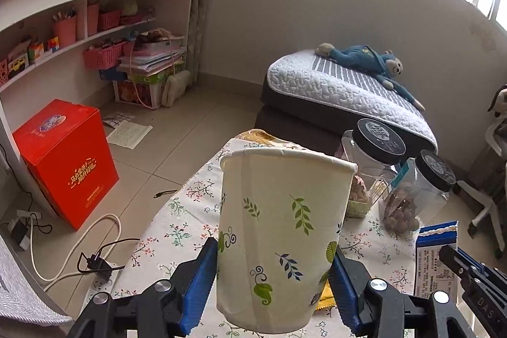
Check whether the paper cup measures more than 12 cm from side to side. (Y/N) N
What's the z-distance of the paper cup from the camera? 8.5 cm
